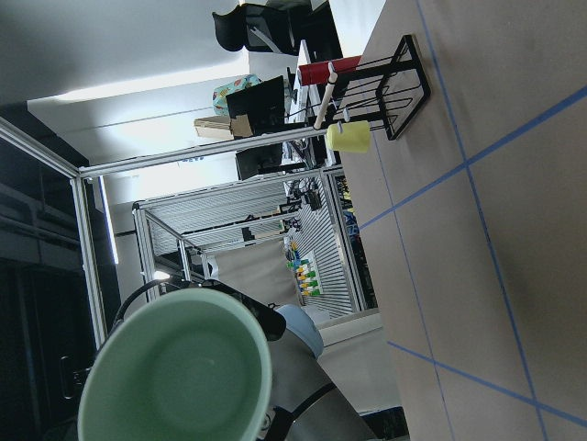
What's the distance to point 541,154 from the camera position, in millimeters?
540 mm
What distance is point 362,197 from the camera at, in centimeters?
137.5 cm
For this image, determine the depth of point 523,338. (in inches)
26.2 in
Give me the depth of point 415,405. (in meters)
1.290 m
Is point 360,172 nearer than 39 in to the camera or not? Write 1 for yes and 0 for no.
0
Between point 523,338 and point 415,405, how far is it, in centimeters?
73.1 cm
